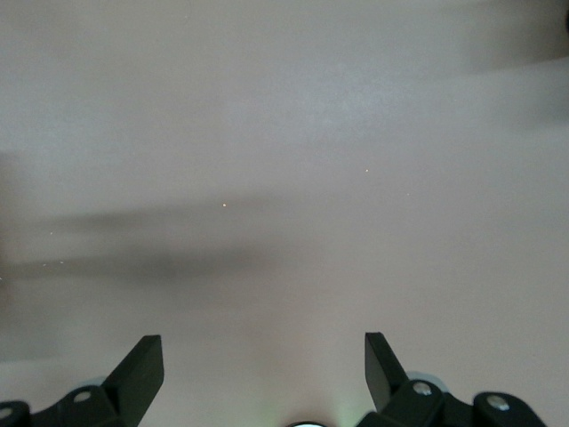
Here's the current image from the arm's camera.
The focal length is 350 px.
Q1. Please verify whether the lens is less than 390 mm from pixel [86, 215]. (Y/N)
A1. N

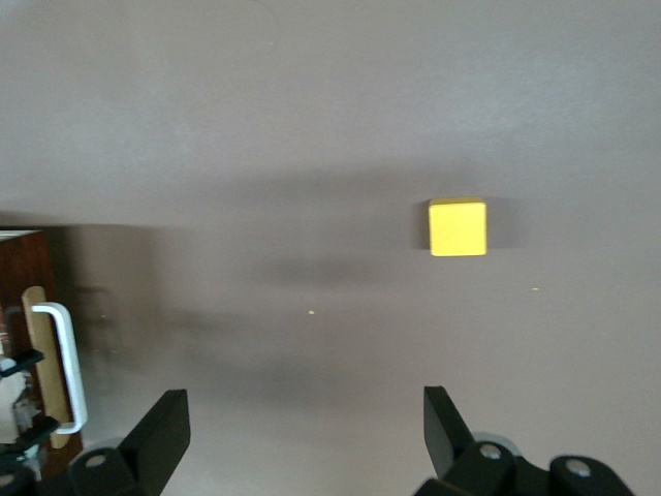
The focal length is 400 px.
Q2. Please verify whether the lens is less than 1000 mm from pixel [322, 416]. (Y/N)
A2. Y

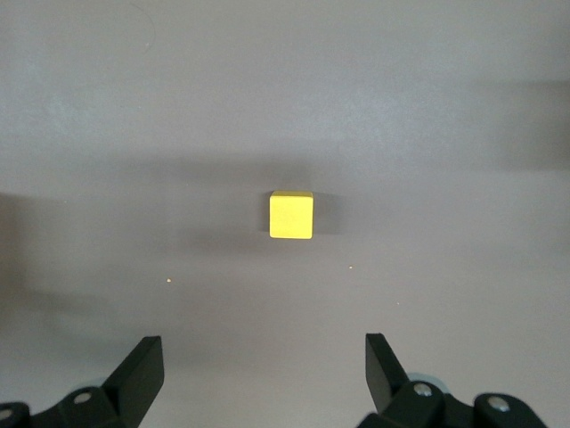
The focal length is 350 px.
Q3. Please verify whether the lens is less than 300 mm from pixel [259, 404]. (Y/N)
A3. N

